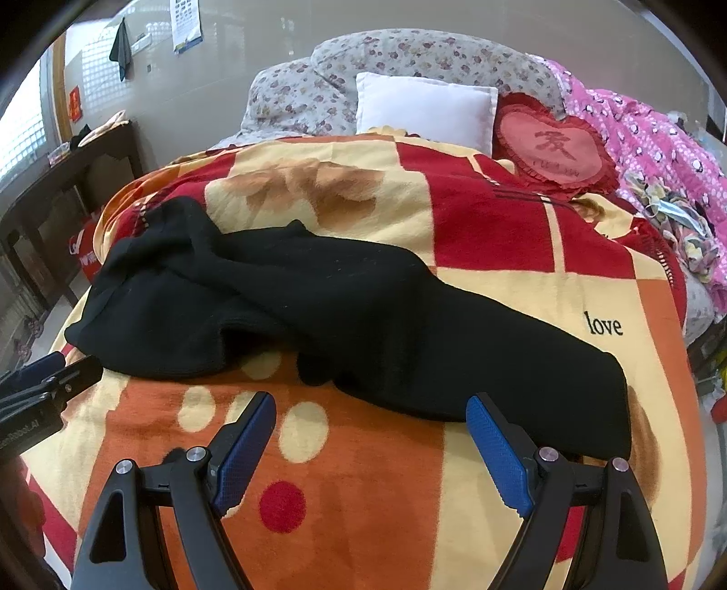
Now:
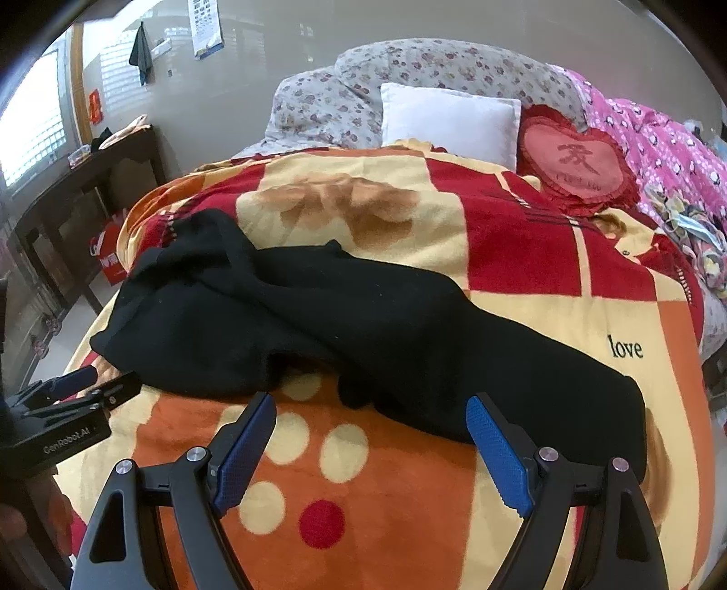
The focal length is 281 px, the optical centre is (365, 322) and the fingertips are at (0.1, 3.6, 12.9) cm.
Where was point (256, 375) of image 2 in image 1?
[215, 355]
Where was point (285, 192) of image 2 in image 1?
[252, 176]
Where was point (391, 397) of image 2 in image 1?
[351, 374]
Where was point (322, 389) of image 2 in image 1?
[281, 367]
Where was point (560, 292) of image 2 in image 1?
[532, 268]
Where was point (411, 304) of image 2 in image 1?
[370, 277]
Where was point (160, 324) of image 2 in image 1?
[128, 312]
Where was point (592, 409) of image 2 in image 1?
[569, 386]
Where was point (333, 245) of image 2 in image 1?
[296, 225]
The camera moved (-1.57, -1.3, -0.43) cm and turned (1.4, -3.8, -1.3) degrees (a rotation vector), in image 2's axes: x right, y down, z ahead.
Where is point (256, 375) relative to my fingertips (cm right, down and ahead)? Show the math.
Same point in image 1: (215, 355)
Lens distortion: too large to triangulate
Depth by eye: about 18.2 cm
Right of the camera: about -7.6 cm
Down from the camera: about 3.7 cm
Offset = (right, down, depth) - fingertips = (-7.6, 3.7, 18.2) - (0.1, 3.6, 12.9) = (-7.7, 0.1, 5.3) cm
Is that point where the fingertips would close? no
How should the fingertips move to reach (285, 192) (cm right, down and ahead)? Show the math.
Same point in image 1: (252, 176)
Lens distortion: too large to triangulate
Depth by eye: about 28.5 cm
Right of the camera: about -9.1 cm
Down from the camera: about -14.8 cm
Offset = (right, down, depth) - fingertips = (-9.1, -14.8, 28.5) - (0.1, 3.6, 12.9) = (-9.2, -18.4, 15.6) cm
Is that point where the fingertips would close? no
